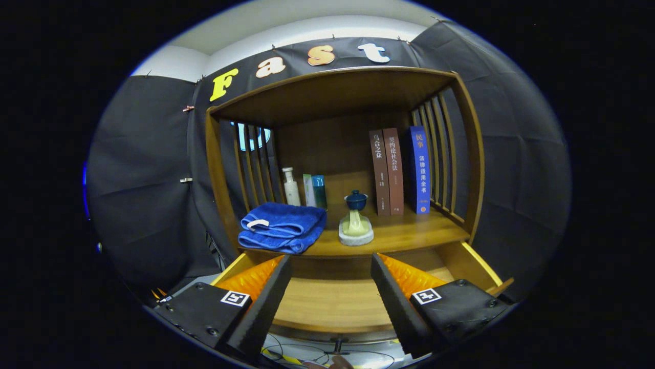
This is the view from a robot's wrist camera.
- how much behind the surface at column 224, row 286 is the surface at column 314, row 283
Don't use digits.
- eleven inches
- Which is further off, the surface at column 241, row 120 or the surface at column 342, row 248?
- the surface at column 241, row 120
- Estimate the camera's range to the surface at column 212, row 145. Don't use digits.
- twelve inches
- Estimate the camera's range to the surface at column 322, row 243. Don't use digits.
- fourteen inches
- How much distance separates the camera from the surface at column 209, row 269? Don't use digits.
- forty-two inches
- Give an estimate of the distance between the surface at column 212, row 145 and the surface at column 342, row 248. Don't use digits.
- fifteen inches
